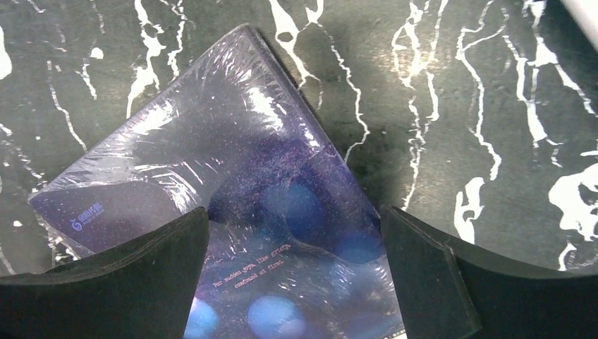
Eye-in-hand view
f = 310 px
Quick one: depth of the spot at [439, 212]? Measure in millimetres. 163
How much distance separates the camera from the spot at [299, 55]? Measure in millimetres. 146
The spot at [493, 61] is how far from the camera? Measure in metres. 0.139
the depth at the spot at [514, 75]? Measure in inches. 5.5
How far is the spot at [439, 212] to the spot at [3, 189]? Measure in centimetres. 25.8
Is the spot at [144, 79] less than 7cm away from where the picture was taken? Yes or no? no
